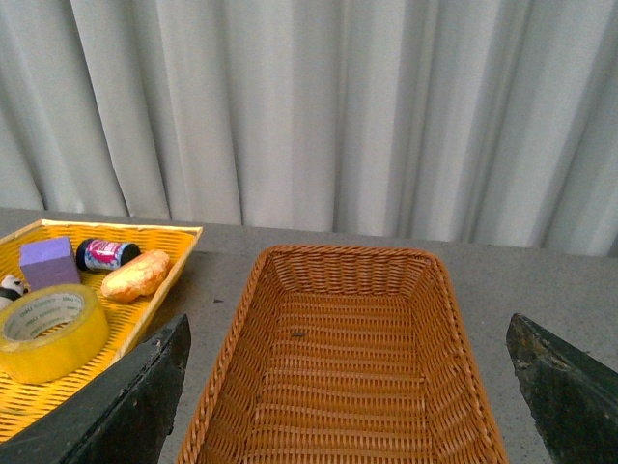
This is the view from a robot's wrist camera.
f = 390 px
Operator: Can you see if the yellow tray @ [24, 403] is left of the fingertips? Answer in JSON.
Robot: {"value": true}
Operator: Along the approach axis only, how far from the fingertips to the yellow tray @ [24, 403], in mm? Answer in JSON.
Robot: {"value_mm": 175}
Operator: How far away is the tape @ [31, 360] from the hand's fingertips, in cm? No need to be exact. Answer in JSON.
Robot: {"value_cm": 43}
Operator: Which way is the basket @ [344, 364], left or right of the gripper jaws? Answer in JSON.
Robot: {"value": "right"}
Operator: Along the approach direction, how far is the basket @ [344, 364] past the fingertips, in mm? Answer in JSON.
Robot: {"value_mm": 219}
